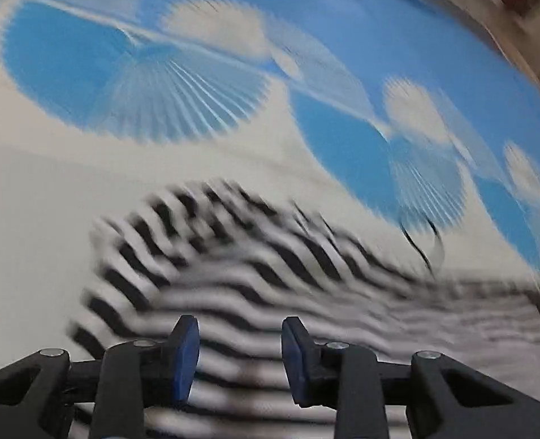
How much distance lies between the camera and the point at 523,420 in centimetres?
6.1

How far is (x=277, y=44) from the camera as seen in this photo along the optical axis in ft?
1.583

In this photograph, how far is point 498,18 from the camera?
1275 millimetres

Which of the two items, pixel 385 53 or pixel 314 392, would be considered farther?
pixel 385 53

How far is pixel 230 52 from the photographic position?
427 millimetres

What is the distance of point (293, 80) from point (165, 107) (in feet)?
0.565

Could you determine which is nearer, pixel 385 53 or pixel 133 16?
pixel 133 16

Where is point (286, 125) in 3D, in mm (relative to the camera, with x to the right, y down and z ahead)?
(17, -90, 401)

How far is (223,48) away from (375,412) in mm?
423

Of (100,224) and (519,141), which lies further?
(519,141)

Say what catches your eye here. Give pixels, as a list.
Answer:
- black-and-white striped garment (311,293)

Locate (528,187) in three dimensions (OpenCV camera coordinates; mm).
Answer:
(464, -58, 651)

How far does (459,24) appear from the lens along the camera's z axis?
1.063m

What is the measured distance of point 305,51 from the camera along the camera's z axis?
1.658 ft

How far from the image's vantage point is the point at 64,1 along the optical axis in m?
0.356

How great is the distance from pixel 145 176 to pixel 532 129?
94.2 cm

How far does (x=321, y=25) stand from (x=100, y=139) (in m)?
0.418

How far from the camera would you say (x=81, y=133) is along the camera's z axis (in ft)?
0.936
